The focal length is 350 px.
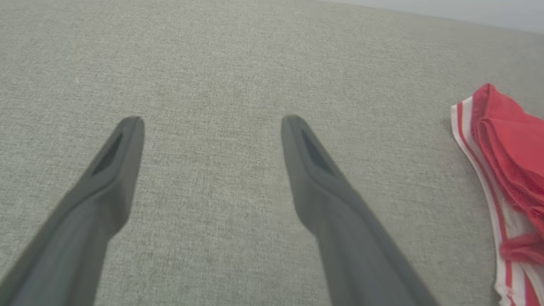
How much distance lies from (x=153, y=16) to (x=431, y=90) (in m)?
0.287

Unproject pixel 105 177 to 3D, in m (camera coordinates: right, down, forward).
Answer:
(-0.039, 0.006, 0.078)

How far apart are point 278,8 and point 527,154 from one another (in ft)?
0.976

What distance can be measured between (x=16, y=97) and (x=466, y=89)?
1.267 ft

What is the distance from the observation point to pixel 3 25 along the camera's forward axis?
0.307 meters

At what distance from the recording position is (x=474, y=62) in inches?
14.85

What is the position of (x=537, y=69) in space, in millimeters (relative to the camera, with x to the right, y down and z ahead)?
(284, -90, 391)

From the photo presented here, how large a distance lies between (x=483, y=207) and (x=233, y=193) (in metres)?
0.164

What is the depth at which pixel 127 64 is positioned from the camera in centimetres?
28.3

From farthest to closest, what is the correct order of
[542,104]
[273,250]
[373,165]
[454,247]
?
[542,104], [373,165], [454,247], [273,250]

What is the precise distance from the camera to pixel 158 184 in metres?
0.215

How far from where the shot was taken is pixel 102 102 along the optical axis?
0.248m

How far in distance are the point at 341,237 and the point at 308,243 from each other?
0.140 metres

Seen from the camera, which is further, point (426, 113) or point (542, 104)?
point (542, 104)

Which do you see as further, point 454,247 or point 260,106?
point 260,106

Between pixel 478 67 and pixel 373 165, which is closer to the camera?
pixel 373 165

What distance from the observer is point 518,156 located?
0.775 feet

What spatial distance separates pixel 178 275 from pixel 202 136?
0.308ft

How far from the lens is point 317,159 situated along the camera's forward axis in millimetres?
90

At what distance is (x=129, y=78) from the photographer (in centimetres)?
27.0

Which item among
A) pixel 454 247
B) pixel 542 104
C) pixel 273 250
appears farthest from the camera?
pixel 542 104

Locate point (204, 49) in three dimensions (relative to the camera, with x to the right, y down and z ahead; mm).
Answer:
(-64, -98, 316)

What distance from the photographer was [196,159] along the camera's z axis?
0.757 ft
